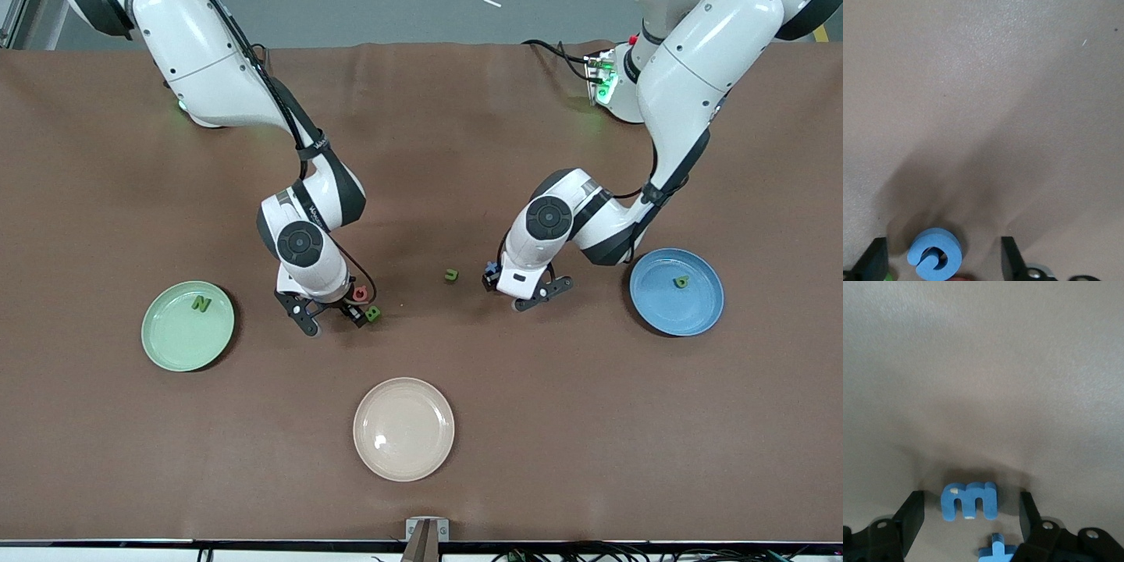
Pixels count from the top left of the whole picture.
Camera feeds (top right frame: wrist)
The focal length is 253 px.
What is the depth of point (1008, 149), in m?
0.148
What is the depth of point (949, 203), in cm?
15.4
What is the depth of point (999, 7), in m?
0.136
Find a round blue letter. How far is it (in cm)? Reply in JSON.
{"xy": [935, 254], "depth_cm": 15.6}
